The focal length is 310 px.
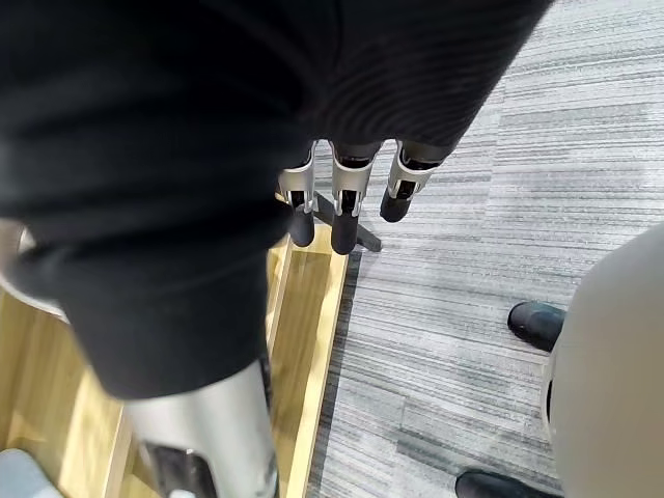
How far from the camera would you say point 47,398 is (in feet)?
1.152

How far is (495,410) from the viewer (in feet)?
1.656

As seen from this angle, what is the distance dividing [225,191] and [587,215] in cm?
61.6

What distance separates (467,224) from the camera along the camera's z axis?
1.875 feet

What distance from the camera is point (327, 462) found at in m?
0.633

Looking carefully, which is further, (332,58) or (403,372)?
(403,372)

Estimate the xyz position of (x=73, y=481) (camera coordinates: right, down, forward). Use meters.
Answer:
(-0.240, 0.212, 0.294)

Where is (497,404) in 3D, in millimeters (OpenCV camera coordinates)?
(281, 231, 505)

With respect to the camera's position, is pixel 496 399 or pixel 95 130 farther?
pixel 496 399

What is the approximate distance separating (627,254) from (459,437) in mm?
471

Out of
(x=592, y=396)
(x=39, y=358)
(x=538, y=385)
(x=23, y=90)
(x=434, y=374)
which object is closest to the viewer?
(x=23, y=90)

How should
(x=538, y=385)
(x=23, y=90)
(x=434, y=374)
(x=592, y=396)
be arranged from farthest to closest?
1. (x=434, y=374)
2. (x=538, y=385)
3. (x=592, y=396)
4. (x=23, y=90)

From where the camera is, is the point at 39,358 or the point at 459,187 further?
the point at 459,187

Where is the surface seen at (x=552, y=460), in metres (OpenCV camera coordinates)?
(0.339, 0.295, 0.458)

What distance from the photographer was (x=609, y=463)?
5.68 inches

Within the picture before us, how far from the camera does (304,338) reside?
58.8 cm

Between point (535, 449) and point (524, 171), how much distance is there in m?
0.447

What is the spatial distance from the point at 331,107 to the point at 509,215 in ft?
1.895

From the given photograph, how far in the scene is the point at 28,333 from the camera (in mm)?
378

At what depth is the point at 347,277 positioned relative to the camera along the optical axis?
2.231ft

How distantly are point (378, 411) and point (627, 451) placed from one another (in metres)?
0.504

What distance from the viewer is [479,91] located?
0.066 meters

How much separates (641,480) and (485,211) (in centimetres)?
49.6
